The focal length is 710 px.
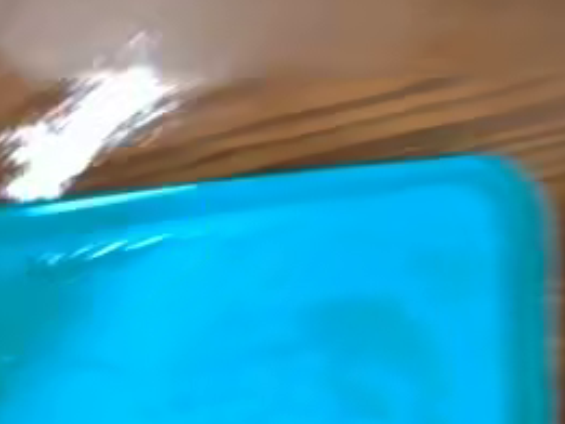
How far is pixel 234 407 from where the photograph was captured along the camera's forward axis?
326 millimetres

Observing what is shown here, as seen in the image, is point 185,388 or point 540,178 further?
point 540,178

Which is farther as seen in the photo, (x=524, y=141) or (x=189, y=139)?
(x=524, y=141)

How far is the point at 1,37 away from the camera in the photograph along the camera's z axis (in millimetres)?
275

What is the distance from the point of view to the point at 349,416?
35.4 cm

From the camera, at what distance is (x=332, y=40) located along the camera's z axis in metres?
0.338

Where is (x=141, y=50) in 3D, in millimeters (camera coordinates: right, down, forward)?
(-60, -68, 299)

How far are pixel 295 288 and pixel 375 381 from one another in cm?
6.9

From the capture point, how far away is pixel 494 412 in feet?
1.294

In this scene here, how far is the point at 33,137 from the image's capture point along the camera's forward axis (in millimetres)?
283

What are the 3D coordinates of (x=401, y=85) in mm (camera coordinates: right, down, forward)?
(60, -63, 356)

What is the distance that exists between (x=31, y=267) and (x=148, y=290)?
1.98 inches

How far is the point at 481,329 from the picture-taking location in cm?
38.6

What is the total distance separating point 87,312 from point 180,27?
0.129 metres

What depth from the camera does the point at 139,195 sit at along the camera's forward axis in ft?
0.965

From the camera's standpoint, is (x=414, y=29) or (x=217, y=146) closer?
(x=217, y=146)

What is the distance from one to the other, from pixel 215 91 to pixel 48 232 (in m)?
0.095

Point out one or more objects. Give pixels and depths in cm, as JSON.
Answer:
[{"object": "tray", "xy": [115, 375], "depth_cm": 30.2}]
